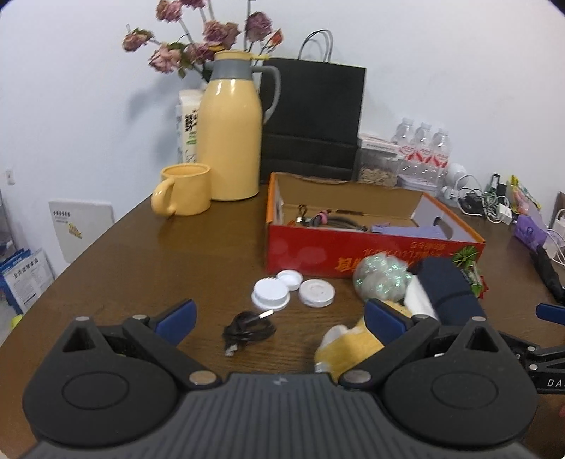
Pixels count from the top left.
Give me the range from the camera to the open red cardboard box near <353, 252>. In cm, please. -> 31.0 centimeters
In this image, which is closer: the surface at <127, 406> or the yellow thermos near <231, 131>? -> the surface at <127, 406>
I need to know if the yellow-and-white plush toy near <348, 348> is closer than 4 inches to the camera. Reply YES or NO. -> NO
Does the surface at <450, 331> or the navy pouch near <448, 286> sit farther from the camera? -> the navy pouch near <448, 286>
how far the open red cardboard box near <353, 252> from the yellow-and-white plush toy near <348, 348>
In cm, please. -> 15.4 centimeters
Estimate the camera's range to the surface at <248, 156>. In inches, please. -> 20.2 inches
